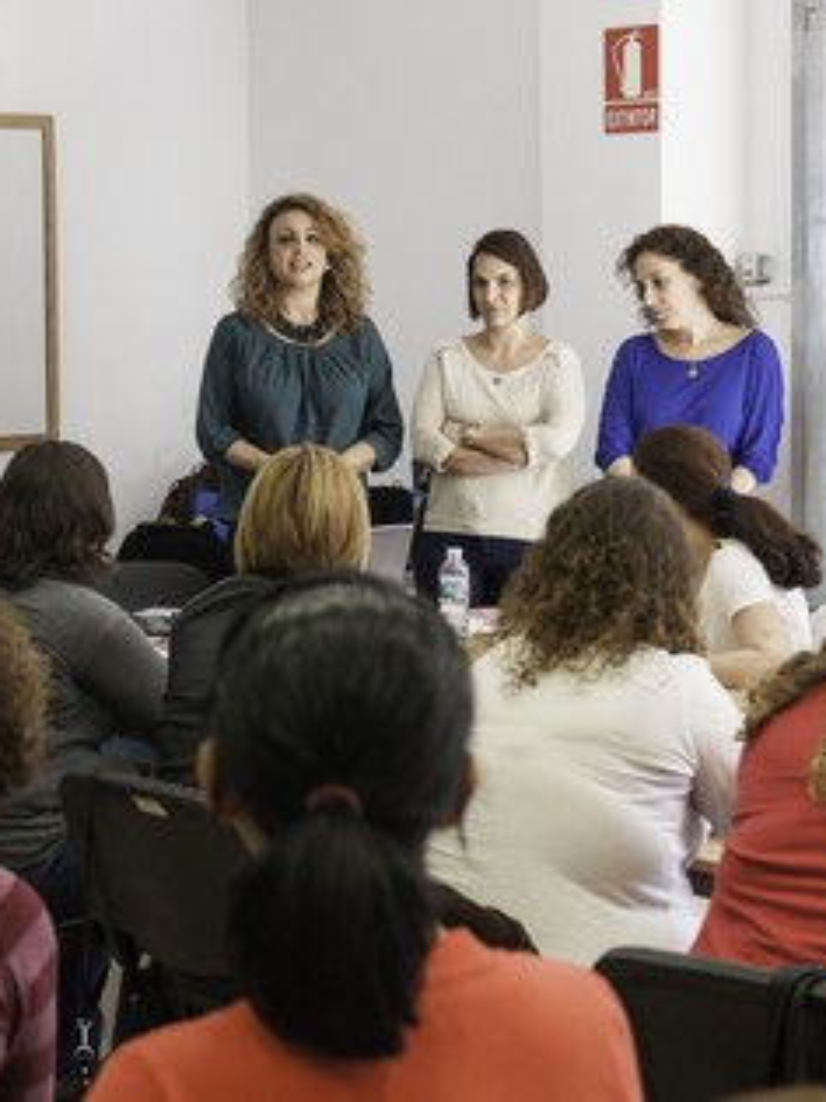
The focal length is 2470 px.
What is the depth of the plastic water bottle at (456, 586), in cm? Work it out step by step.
Opposite edges: (457, 546), (457, 634)
True size ≈ 20.5 cm
Apparent size = 634 - 546 = 88 px
Depth = focal length * true size / apparent size = 2470 * 20.5 / 88 = 575.4 cm
